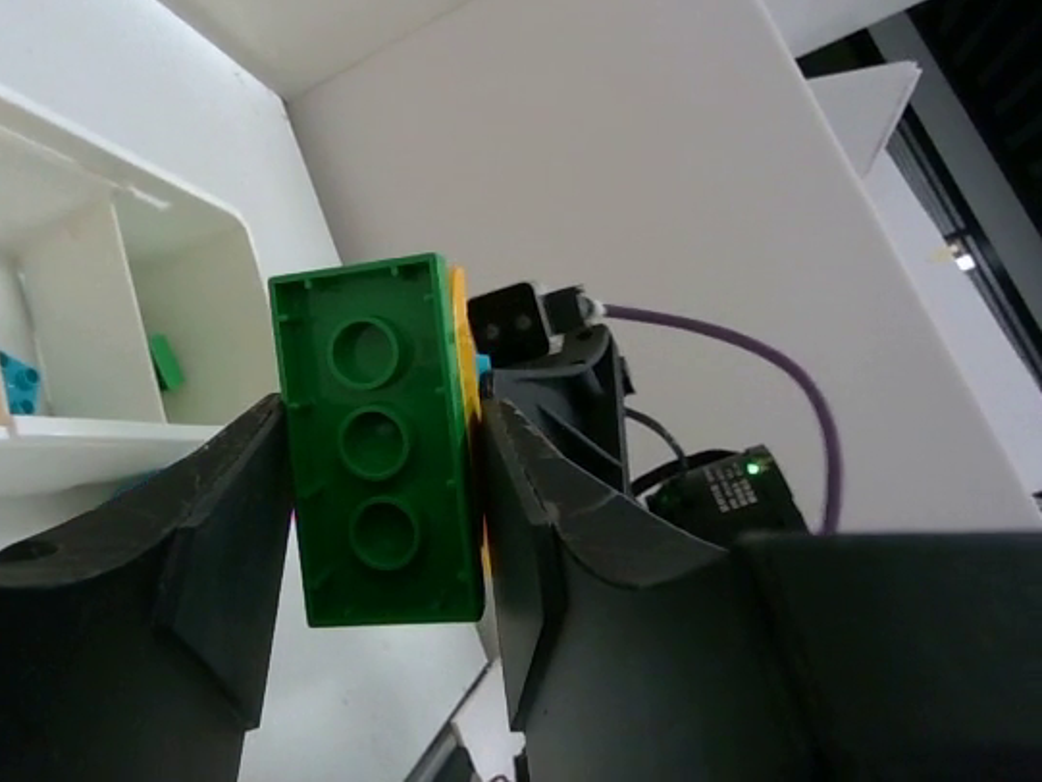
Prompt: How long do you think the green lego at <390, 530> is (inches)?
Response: 2.6 in

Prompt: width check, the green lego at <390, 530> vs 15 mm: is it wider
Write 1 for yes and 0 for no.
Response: 1

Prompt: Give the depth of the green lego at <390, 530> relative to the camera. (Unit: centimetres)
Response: 13.5 cm

